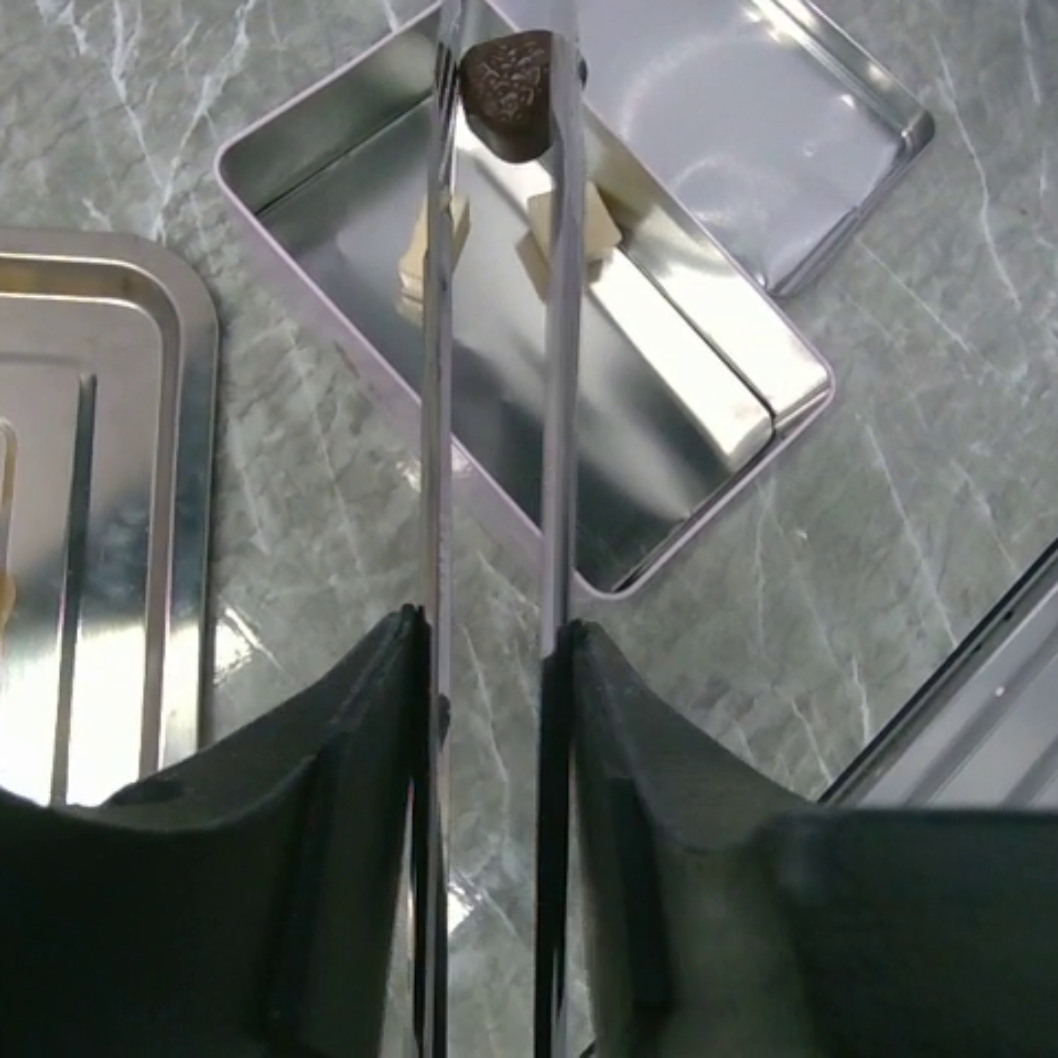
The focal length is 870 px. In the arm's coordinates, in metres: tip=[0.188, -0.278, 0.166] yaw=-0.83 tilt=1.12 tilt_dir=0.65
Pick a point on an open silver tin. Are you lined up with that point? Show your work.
Open silver tin: pixel (702, 430)
Spot straight below the gripper: (435, 685)
Gap right in the picture ≈ 0.096 m
Gap up in the picture ≈ 0.098 m
Picture right, in the arm's axes = (cos(yaw), sin(yaw)) = (cos(-0.83), sin(-0.83)) = (0.675, -0.738)
Picture up, in the arm's axes = (-sin(yaw), cos(yaw)) = (0.738, 0.675)
Move = gap right * picture right + gap up * picture up = 0.096 * (0.675, -0.738) + 0.098 * (0.738, 0.675) = (0.137, -0.005) m
Goal = tip + move = (0.188, -0.278) + (0.137, -0.005) = (0.325, -0.283) m
Distance to move = sqrt(0.137^2 + (-0.005)^2) = 0.137 m
Lined up (within 0.02 m)? 0.137 >= 0.02, so no
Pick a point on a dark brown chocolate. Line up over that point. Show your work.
Dark brown chocolate: pixel (510, 89)
Spot straight below the gripper: (435, 685)
Gap right in the picture ≈ -0.003 m
Gap up in the picture ≈ 0.094 m
Picture right, in the arm's axes = (cos(yaw), sin(yaw)) = (cos(-0.83), sin(-0.83)) = (0.675, -0.738)
Picture up, in the arm's axes = (-sin(yaw), cos(yaw)) = (0.738, 0.675)
Move = gap right * picture right + gap up * picture up = -0.003 * (0.675, -0.738) + 0.094 * (0.738, 0.675) = (0.067, 0.066) m
Goal = tip + move = (0.188, -0.278) + (0.067, 0.066) = (0.255, -0.212) m
Distance to move = sqrt(0.067^2 + 0.066^2) = 0.094 m
Lined up before the move (within 0.02 m)? 0.094 >= 0.02, so no
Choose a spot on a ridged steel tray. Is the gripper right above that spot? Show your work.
Ridged steel tray: pixel (95, 552)
Spot straight below the gripper: (435, 685)
Gap right in the picture ≈ -0.114 m
Gap up in the picture ≈ 0.041 m
Picture right, in the arm's axes = (cos(yaw), sin(yaw)) = (cos(-0.83), sin(-0.83)) = (0.675, -0.738)
Picture up, in the arm's axes = (-sin(yaw), cos(yaw)) = (0.738, 0.675)
Move = gap right * picture right + gap up * picture up = -0.114 * (0.675, -0.738) + 0.041 * (0.738, 0.675) = (-0.047, 0.112) m
Goal = tip + move = (0.188, -0.278) + (-0.047, 0.112) = (0.141, -0.166) m
Distance to move = sqrt((-0.047)^2 + 0.112^2) = 0.121 m
Lined up (within 0.02 m)? 0.121 >= 0.02, so no
